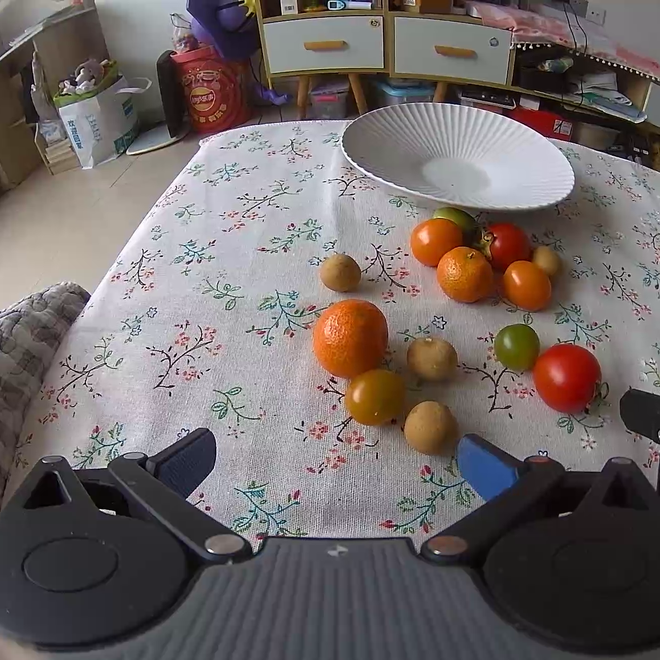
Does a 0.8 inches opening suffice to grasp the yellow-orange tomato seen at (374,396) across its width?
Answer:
No
